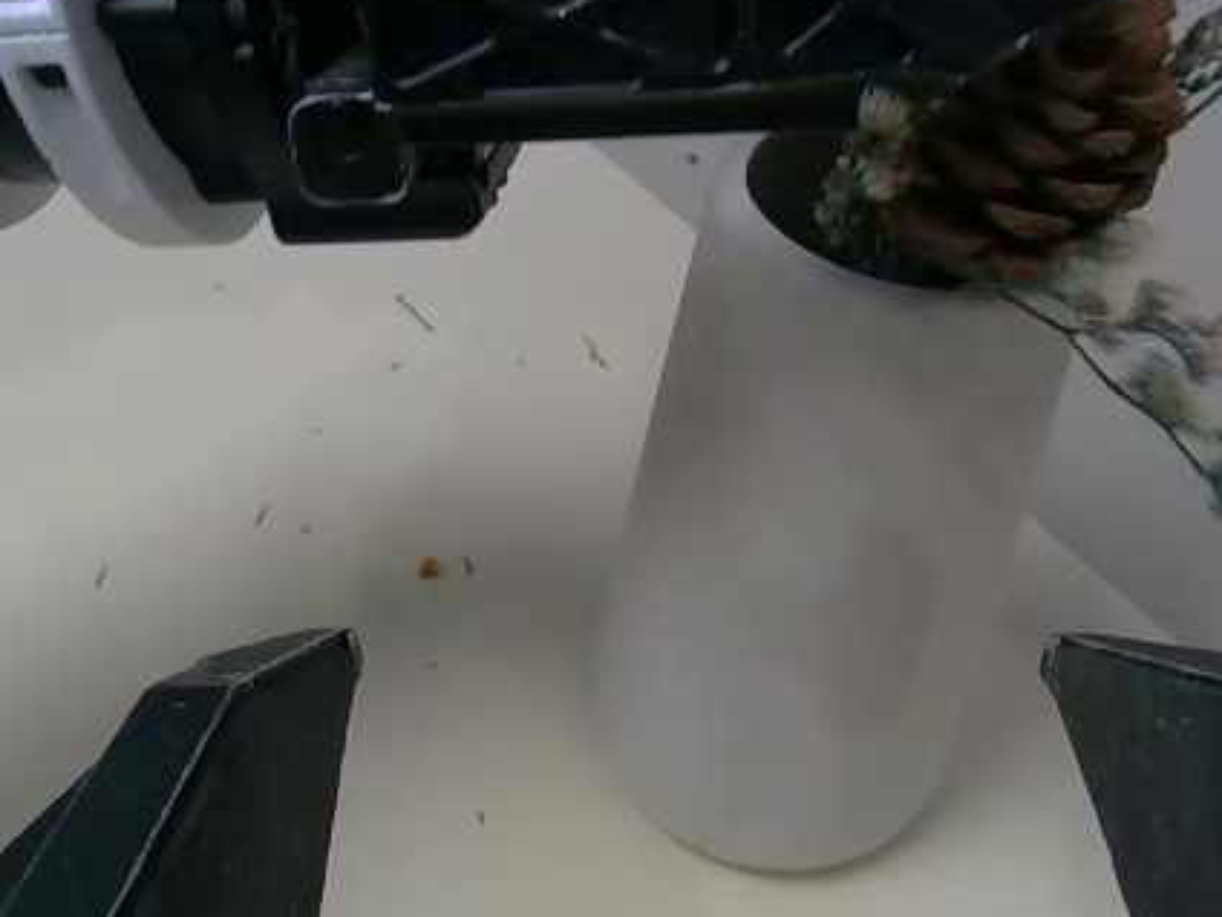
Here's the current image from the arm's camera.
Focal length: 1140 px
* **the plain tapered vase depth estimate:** 0.199 metres.
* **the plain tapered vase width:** 0.070 metres.
